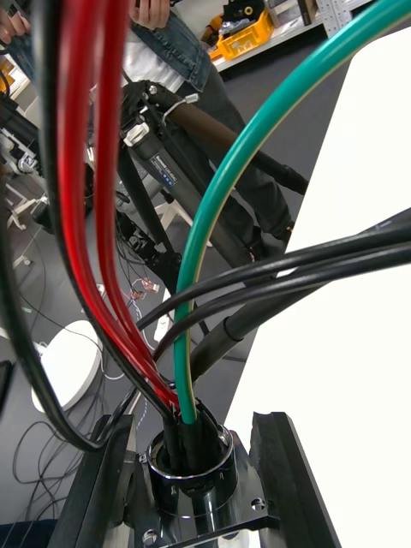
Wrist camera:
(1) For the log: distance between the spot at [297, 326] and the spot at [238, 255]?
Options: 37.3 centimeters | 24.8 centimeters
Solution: 24.8 centimeters
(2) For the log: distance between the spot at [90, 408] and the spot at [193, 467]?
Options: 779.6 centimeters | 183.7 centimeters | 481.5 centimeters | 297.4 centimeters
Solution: 183.7 centimeters
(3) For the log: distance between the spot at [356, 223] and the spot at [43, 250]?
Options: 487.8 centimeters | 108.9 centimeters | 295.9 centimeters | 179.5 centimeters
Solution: 295.9 centimeters
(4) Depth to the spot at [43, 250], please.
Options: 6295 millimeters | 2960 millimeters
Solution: 2960 millimeters
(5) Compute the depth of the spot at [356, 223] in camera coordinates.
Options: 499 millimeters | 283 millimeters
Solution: 499 millimeters
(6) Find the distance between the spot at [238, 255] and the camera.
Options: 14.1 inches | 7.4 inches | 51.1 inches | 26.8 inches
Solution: 26.8 inches
